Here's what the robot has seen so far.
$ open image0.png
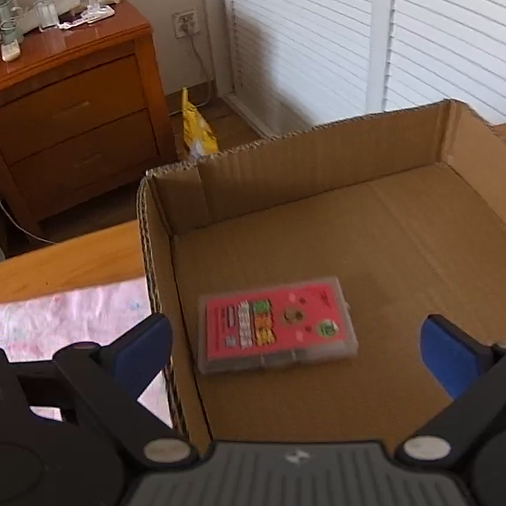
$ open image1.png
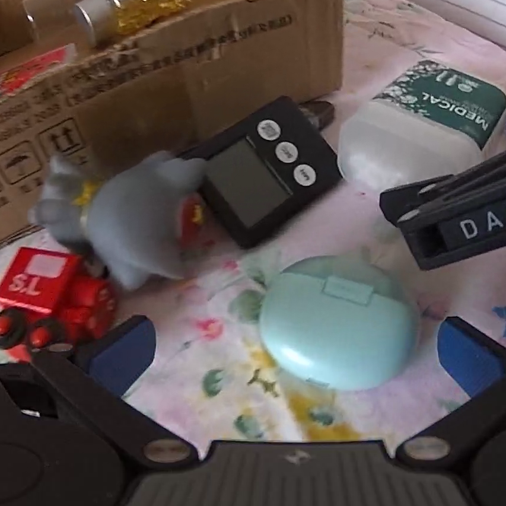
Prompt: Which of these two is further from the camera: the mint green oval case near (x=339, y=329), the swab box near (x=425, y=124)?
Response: swab box

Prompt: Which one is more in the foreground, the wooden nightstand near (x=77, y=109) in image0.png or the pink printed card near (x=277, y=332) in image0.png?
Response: pink printed card

